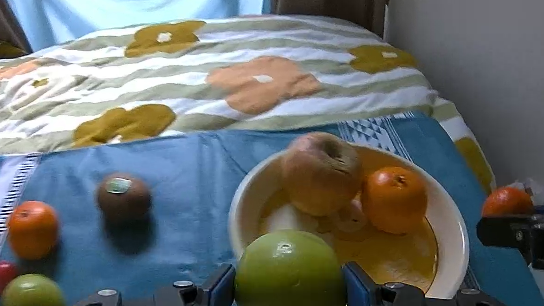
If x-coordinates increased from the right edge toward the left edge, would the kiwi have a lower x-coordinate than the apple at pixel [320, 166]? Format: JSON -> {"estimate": "no"}
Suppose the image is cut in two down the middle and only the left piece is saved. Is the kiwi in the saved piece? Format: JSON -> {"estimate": "yes"}
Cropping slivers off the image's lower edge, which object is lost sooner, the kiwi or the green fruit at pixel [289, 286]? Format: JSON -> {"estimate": "the green fruit"}
